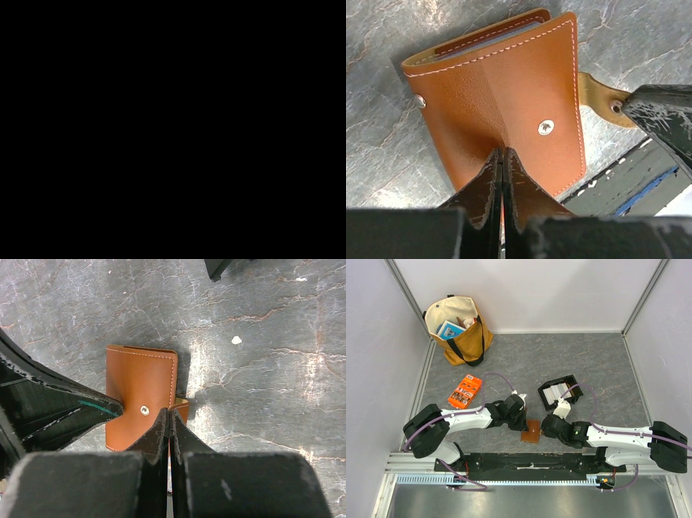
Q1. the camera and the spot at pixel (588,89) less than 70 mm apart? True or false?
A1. False.

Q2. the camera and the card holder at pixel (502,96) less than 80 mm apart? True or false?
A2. False.

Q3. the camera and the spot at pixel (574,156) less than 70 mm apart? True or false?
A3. False.

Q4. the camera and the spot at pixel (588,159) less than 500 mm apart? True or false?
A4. True.

